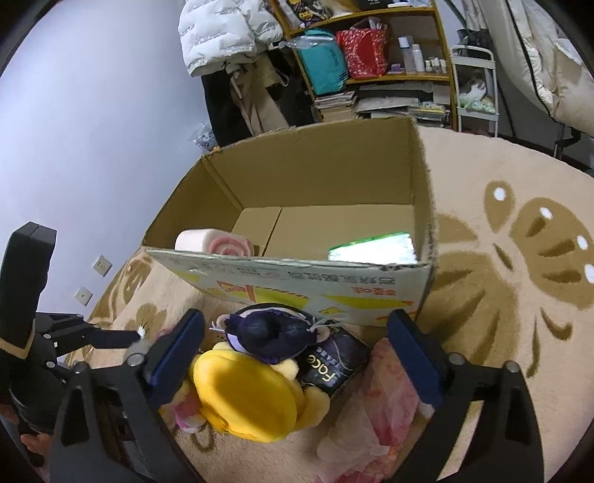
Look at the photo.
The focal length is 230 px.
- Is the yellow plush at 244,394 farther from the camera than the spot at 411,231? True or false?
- False.
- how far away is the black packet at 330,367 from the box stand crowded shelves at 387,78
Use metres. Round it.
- 1.07 m.
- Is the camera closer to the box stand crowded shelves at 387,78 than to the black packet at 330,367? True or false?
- False.
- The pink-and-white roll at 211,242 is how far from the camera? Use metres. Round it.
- 0.21 m.
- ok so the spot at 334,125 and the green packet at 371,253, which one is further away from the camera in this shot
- The spot at 334,125.
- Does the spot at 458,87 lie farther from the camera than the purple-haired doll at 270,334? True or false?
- True.
